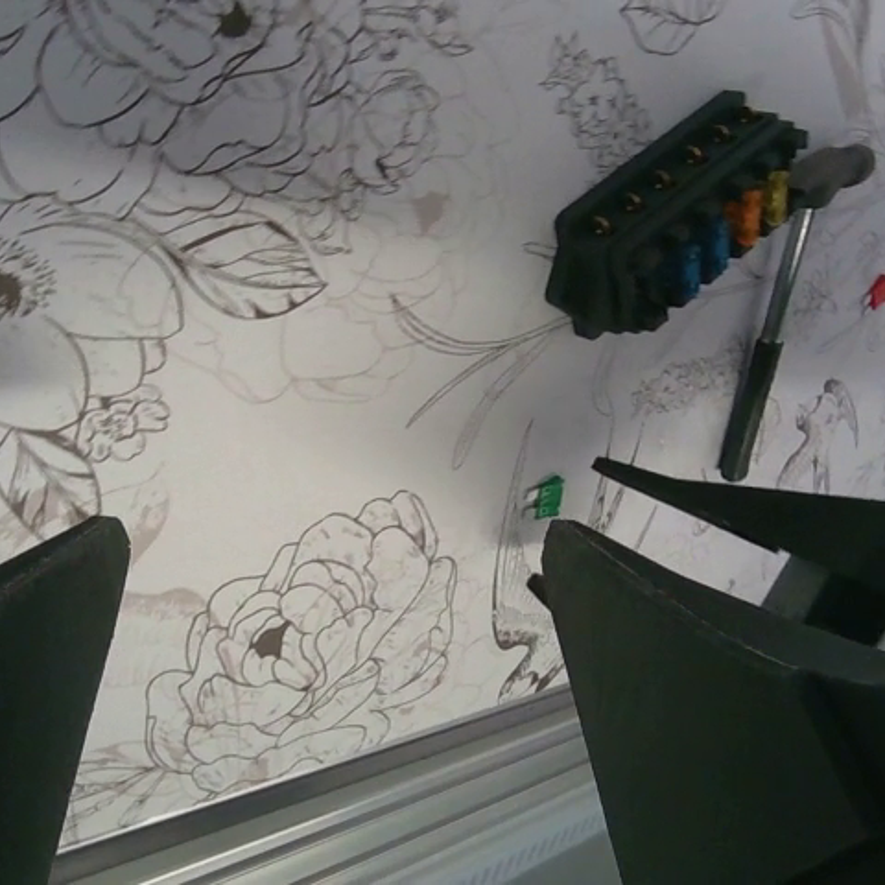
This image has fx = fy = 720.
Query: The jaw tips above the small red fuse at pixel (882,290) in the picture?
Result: No
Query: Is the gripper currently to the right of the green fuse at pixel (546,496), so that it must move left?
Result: No
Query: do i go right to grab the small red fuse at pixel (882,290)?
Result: Yes
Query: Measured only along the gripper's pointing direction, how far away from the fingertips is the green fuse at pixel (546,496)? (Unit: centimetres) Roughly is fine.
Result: 10
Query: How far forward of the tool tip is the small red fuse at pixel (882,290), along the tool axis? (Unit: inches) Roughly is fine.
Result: 10
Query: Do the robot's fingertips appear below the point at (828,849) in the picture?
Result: No
